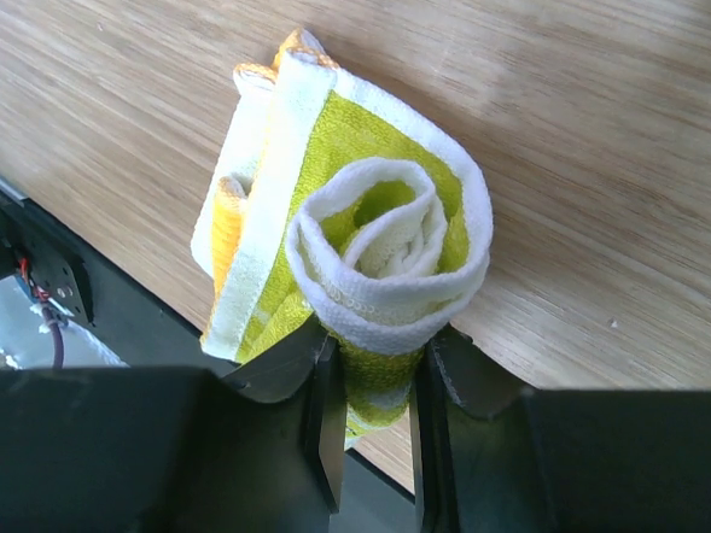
Laterally, the towel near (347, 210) lies away from the gripper tips by 7 mm to the left.
Measured from the camera, the towel is 119 mm away.
